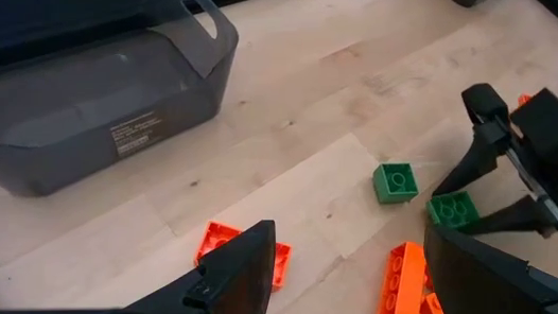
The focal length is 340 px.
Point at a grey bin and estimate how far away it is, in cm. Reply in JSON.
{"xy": [79, 104], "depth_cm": 29.3}
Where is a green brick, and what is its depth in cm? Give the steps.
Location: (395, 185)
Endpoints: (373, 183), (415, 183)
Span in pixels = 415 − 373 = 42 px
True span ≈ 3.9 cm
Distance from the camera = focal length × true span / span in pixels = 340 × 3.9 / 42 = 31.6 cm
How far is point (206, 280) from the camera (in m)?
0.067
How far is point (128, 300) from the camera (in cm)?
23.7
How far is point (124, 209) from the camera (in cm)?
26.4
